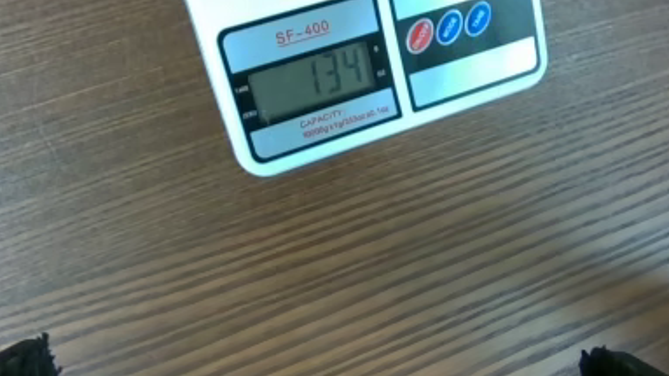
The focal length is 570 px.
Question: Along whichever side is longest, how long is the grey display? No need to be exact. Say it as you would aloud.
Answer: two inches

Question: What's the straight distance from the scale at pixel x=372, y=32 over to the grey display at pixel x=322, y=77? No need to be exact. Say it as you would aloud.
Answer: one inch

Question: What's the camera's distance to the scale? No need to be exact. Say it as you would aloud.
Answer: nine inches

